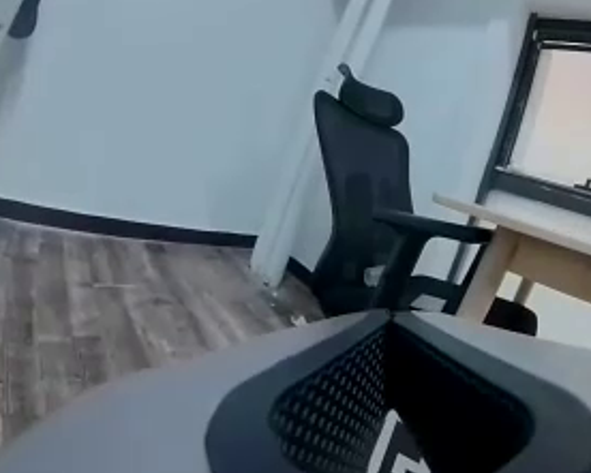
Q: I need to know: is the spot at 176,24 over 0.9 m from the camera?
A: Yep.
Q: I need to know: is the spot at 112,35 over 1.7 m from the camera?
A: Nope.
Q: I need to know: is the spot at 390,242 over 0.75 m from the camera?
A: Yep.
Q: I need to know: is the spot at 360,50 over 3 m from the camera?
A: Nope.
